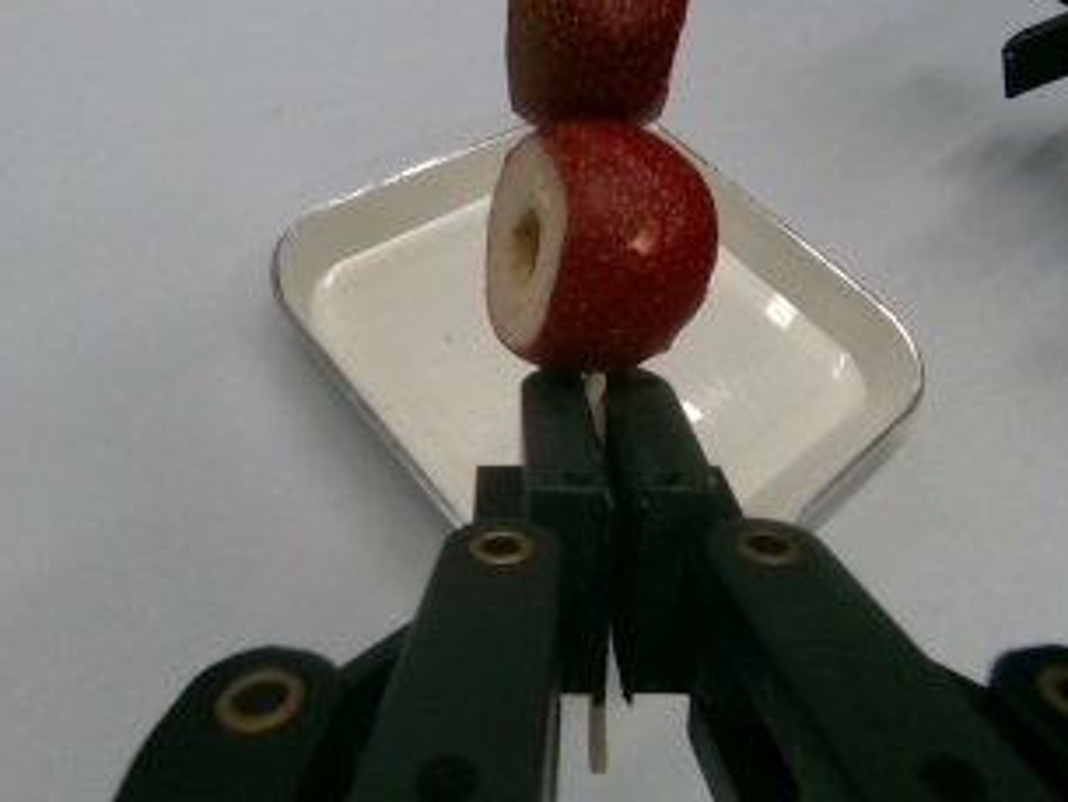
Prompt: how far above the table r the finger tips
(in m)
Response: approx. 0.082 meters

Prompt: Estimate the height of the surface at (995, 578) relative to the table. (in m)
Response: approx. 0.000 meters

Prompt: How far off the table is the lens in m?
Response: approx. 0.177 meters

